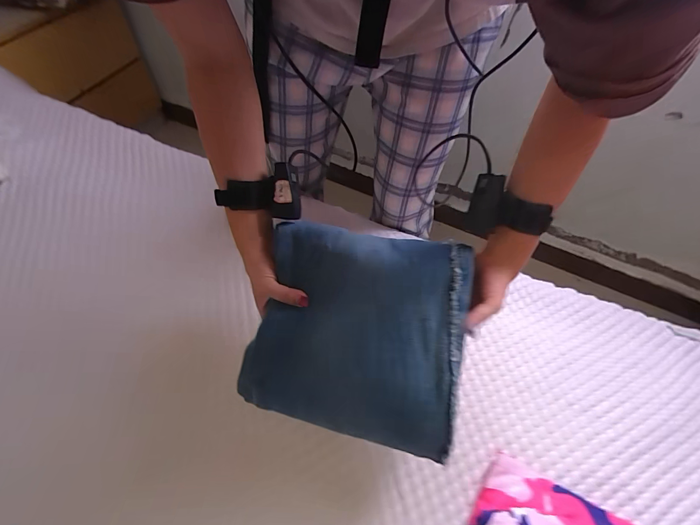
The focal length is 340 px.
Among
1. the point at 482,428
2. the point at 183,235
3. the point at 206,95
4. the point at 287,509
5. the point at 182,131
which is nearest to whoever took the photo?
the point at 206,95

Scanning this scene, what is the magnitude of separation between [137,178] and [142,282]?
0.245 meters

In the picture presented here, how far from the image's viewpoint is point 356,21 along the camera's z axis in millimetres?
432

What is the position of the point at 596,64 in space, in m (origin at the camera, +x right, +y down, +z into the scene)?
(0.171, -0.137, 0.234)

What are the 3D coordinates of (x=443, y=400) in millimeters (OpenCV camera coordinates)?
(98, 144, 352)

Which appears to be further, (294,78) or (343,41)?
(294,78)

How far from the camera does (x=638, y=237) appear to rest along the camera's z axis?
976 millimetres

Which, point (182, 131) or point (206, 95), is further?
point (182, 131)

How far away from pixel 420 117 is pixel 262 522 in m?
0.594

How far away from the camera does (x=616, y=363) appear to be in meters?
0.560

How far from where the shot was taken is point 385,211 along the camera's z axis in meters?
0.658

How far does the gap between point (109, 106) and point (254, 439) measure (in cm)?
117.2

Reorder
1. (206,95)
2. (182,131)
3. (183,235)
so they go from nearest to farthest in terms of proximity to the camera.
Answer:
1. (206,95)
2. (183,235)
3. (182,131)

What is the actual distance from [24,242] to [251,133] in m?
0.509

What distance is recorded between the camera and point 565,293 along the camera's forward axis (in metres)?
0.637

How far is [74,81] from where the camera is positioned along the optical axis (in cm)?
100.7

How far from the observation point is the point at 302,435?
0.481 meters

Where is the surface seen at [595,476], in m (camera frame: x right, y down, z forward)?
(0.342, 0.298, 0.469)

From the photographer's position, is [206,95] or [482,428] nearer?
[206,95]

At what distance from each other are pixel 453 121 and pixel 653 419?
0.543 meters

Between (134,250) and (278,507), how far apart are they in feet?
1.583

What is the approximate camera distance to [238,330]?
542mm

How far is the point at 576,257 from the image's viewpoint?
1.108 m
